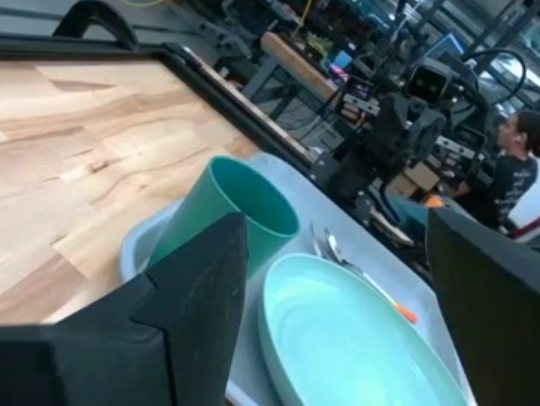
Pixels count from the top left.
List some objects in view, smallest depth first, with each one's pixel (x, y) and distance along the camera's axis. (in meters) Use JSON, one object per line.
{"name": "green cup", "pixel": [225, 185], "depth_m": 0.363}
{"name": "wooden workbench", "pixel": [279, 52], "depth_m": 2.078}

